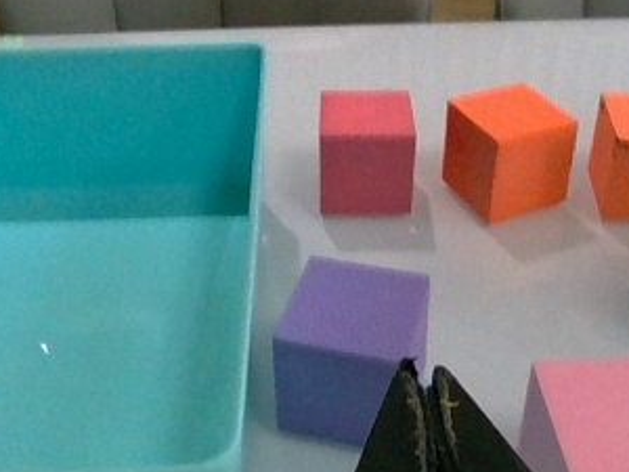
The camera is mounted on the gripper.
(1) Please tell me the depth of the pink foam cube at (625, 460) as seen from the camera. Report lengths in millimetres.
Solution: 303 millimetres
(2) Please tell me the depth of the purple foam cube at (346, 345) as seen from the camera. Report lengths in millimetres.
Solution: 352 millimetres
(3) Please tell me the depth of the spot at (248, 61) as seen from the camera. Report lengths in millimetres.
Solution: 500 millimetres
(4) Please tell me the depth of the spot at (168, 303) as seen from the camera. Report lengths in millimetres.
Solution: 472 millimetres
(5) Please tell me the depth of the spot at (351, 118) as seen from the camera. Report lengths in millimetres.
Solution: 513 millimetres
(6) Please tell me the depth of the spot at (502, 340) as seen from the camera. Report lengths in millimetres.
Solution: 447 millimetres
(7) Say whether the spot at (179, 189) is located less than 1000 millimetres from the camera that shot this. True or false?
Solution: true
